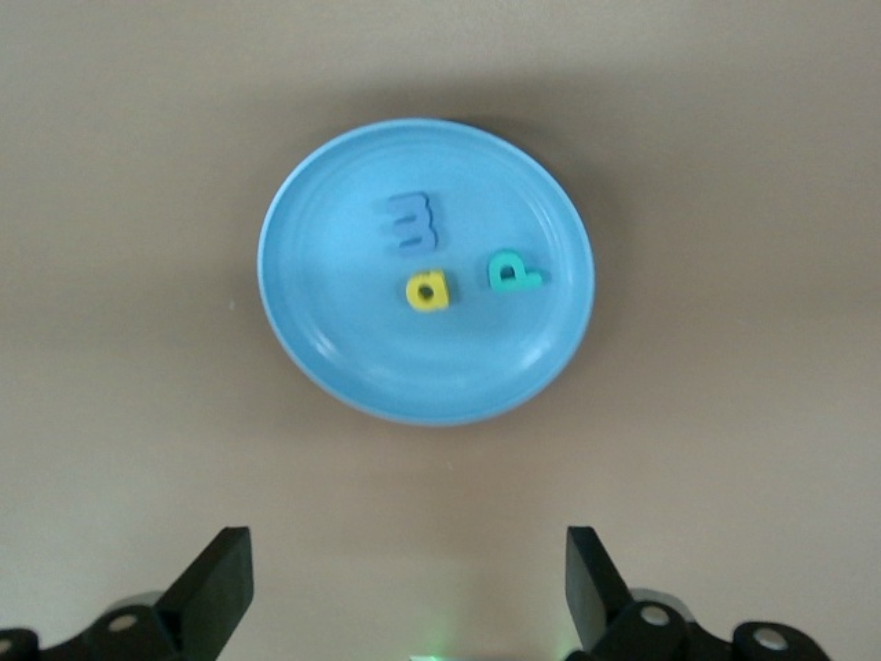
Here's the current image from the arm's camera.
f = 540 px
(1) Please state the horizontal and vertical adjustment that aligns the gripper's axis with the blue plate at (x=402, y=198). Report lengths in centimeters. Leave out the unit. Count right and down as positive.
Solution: [-1.4, -12.7]
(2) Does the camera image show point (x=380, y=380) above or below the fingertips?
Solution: above
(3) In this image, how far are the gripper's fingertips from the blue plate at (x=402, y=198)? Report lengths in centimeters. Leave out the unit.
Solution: 19.6
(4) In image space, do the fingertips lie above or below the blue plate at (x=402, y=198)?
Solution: below
